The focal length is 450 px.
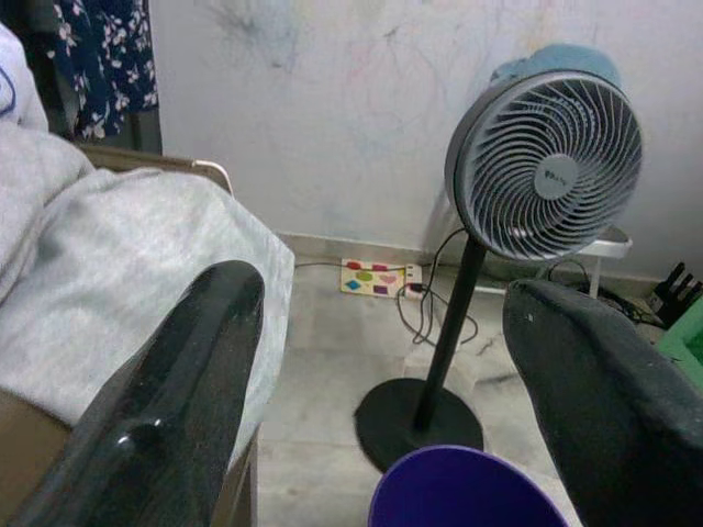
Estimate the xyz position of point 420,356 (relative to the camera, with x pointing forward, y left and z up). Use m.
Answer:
(1.183, -0.169, -0.245)

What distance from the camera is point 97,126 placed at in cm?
77.9

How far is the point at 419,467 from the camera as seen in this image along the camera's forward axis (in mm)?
633

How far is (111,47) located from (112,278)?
2.898ft

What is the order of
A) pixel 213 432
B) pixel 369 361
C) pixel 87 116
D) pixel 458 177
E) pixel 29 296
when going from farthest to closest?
pixel 369 361
pixel 87 116
pixel 458 177
pixel 29 296
pixel 213 432

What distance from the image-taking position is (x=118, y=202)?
236mm

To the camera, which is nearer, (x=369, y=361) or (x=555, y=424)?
(x=555, y=424)

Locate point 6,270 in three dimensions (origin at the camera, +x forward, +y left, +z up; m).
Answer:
(0.178, 0.141, -0.003)

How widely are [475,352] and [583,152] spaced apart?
29.55 inches

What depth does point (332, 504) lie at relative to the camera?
0.840 m

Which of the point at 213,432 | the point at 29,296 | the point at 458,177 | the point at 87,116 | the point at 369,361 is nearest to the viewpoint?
the point at 213,432

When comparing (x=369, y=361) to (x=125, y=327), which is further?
(x=369, y=361)

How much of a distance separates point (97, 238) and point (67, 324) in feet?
0.150

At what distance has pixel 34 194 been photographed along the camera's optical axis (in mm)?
207

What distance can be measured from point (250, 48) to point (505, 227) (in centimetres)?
92.3

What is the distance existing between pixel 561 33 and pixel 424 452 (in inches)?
46.30

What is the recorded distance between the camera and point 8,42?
303 millimetres

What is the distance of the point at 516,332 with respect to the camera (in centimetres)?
10.0

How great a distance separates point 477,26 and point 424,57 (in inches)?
6.24

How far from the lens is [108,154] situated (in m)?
0.355

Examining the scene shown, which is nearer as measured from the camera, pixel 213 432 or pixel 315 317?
pixel 213 432

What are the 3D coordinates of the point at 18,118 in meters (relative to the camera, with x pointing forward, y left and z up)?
(0.291, 0.222, 0.096)

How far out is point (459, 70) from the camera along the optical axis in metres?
1.253
